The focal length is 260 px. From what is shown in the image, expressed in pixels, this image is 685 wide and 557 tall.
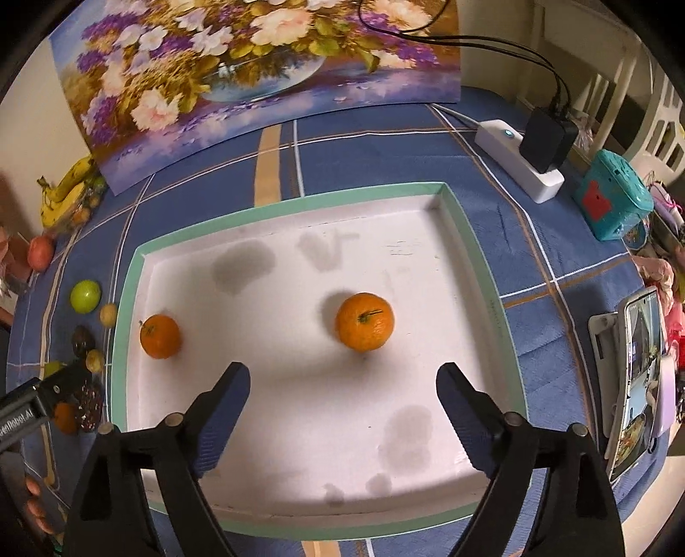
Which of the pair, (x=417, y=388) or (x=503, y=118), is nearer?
(x=417, y=388)

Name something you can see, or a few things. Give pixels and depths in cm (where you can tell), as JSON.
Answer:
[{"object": "tray", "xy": [275, 209], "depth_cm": 19.6}, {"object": "painting", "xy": [256, 64]}]

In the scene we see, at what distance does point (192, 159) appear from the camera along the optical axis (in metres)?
0.29

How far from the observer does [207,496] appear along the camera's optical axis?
132 mm

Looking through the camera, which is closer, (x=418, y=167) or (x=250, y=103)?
(x=418, y=167)

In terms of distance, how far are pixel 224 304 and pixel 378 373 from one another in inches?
5.01

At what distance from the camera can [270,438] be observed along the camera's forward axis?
0.15m

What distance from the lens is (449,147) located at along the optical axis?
0.812 feet

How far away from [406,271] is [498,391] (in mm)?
109

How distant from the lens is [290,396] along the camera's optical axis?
0.16 meters

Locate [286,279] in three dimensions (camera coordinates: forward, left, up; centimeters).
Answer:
(19.6, 4.2, 1.1)

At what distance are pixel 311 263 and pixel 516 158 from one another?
0.24 m

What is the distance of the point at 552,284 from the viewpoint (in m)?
0.17

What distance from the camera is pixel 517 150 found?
206 mm

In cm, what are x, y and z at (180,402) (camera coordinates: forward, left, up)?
(16.3, 12.4, -8.3)

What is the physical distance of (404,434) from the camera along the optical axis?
0.14 m

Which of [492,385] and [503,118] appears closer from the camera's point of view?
[492,385]

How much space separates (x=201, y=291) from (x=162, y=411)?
0.11m
